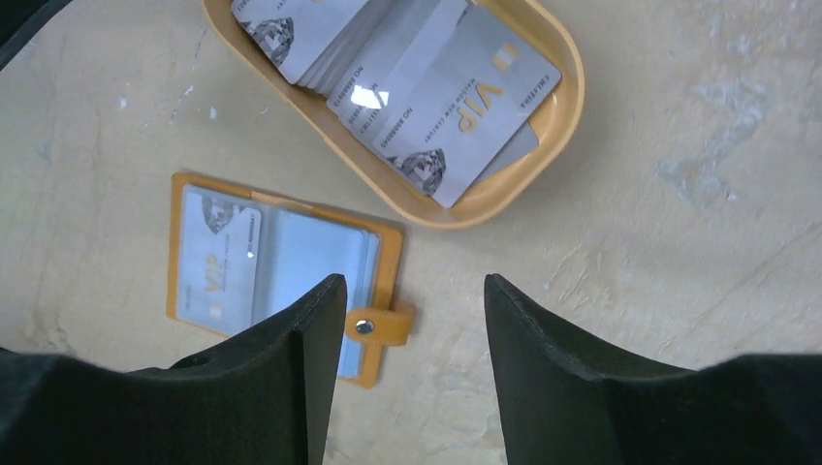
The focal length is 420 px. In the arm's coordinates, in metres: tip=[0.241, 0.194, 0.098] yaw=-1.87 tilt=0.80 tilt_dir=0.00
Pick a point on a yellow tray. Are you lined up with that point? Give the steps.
Yellow tray: at (460, 217)
Where the gripper would land, going straight down: (461, 245)
Error right in the picture ≈ 0.004 m
Error up in the picture ≈ 0.017 m
Picture right, in the arm's axes = (cos(yaw), sin(yaw)) = (cos(-1.87), sin(-1.87)) = (-0.295, -0.956)
Picture up, in the arm's axes = (-sin(yaw), cos(yaw)) = (0.956, -0.295)
Move = error right * picture right + error up * picture up = 0.004 * (-0.295, -0.956) + 0.017 * (0.956, -0.295) = (0.015, -0.009) m
Goal = tip + move = (0.241, 0.194) + (0.015, -0.009) = (0.256, 0.185) m
Distance to move = sqrt(0.015^2 + (-0.009)^2) = 0.017 m
Lined up (within 0.02 m)? 0.017 < 0.02, so yes
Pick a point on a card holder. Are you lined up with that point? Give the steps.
Card holder: at (261, 242)
Where the gripper would land, going straight down: (461, 245)
Error right in the picture ≈ -0.121 m
Error up in the picture ≈ -0.002 m
Picture right, in the arm's axes = (cos(yaw), sin(yaw)) = (cos(-1.87), sin(-1.87)) = (-0.295, -0.956)
Picture up, in the arm's axes = (-sin(yaw), cos(yaw)) = (0.956, -0.295)
Move = error right * picture right + error up * picture up = -0.121 * (-0.295, -0.956) + (-0.002) * (0.956, -0.295) = (0.034, 0.116) m
Goal = tip + move = (0.241, 0.194) + (0.034, 0.116) = (0.275, 0.310) m
Distance to move = sqrt(0.034^2 + 0.116^2) = 0.121 m
Lined up (within 0.02 m)? 0.121 >= 0.02, so no
